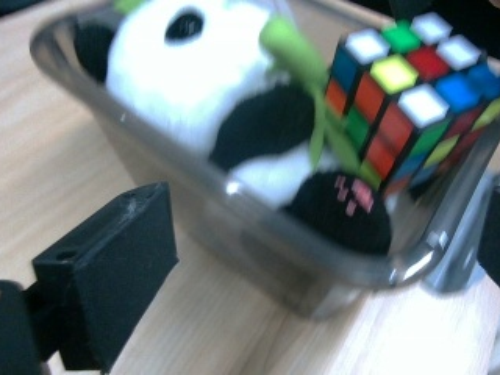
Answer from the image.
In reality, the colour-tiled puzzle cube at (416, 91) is 0.071 meters wide.
